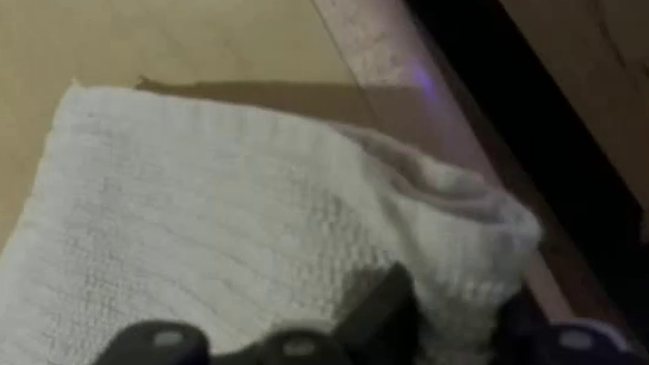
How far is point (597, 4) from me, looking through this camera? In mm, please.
1105 millimeters
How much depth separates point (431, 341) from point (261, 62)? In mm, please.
120 millimeters
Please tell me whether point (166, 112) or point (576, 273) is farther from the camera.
point (576, 273)
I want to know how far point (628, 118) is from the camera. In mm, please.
1078 millimeters
